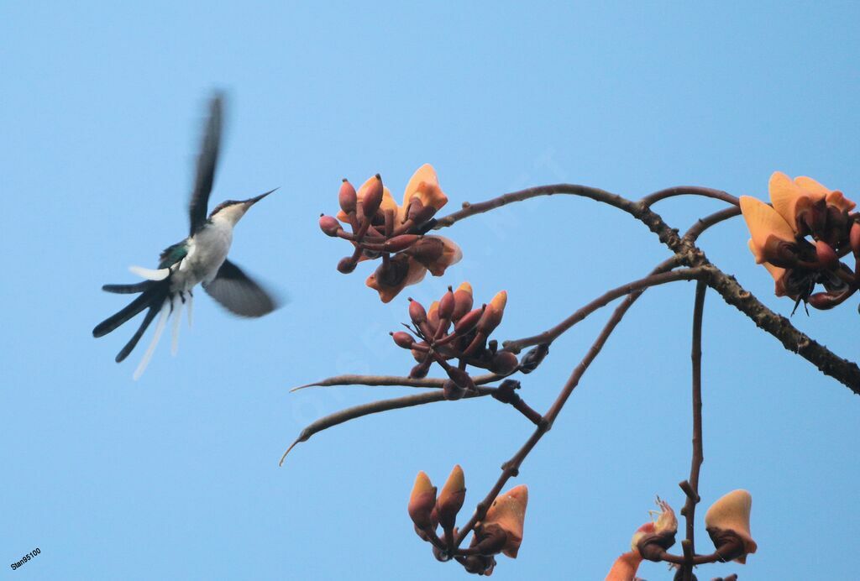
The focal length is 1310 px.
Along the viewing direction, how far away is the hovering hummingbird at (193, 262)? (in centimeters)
62.7 centimetres
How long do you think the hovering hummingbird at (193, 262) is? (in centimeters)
14.2 centimetres
